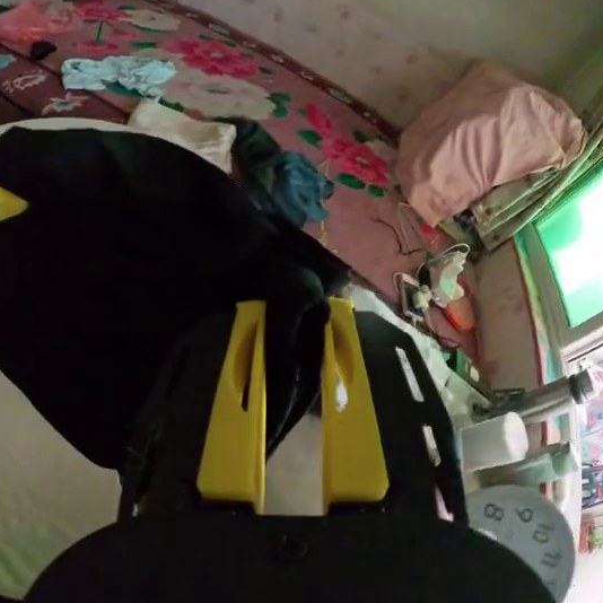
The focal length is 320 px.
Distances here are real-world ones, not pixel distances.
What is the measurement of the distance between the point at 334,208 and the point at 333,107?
1221mm

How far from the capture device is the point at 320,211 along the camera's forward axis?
1.09 meters

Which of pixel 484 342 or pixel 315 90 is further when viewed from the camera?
pixel 315 90

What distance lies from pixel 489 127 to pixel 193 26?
2273 millimetres

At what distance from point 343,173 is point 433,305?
757 mm

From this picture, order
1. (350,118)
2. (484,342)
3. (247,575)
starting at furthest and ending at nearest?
(350,118)
(484,342)
(247,575)

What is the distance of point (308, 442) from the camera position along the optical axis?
0.58 metres

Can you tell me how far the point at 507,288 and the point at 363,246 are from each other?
0.81 m

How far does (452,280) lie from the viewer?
1.22 meters

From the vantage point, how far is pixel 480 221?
1.57 meters

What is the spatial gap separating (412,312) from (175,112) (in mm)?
1187

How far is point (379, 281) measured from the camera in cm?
113.6

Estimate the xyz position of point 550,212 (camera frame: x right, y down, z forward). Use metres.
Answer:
(1.641, -0.583, 1.668)

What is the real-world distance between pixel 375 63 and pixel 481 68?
2.836 ft

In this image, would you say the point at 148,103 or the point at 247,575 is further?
the point at 148,103

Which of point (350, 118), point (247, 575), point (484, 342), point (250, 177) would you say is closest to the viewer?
point (247, 575)

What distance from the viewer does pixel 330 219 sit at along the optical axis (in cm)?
118.5

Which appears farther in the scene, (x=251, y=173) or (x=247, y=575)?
(x=251, y=173)

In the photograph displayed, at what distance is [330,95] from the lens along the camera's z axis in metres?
2.10

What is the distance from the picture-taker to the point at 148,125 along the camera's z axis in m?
0.93

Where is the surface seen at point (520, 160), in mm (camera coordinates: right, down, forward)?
(1163, -742, 1357)

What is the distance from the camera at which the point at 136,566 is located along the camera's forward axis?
0.04 meters

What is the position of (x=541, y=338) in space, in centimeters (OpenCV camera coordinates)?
(97.8, 14.5, 107.3)
